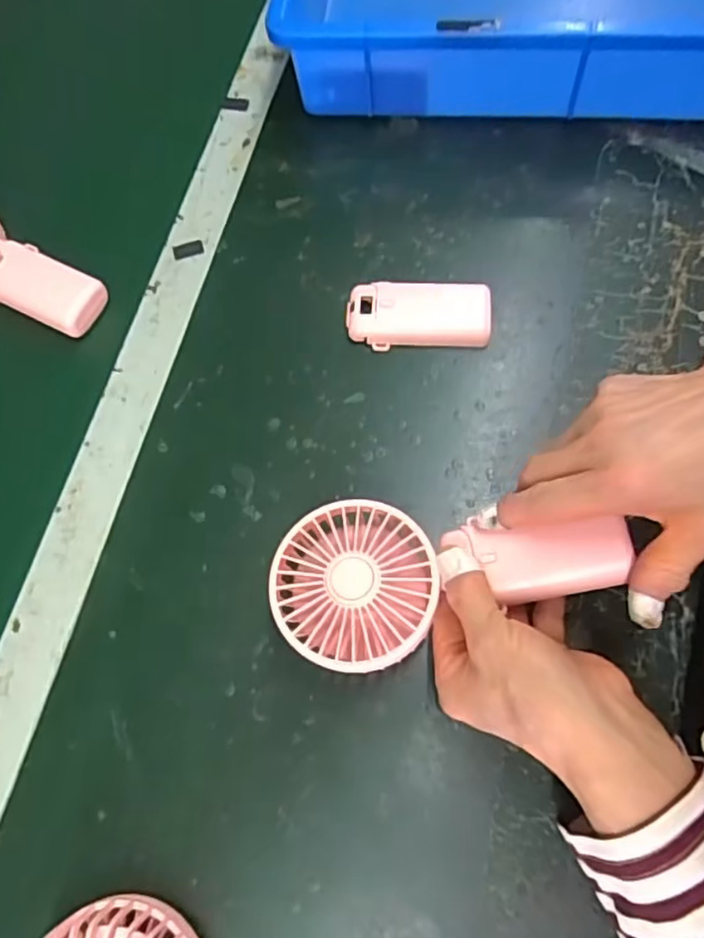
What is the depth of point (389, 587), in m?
0.319
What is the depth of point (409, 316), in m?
0.427
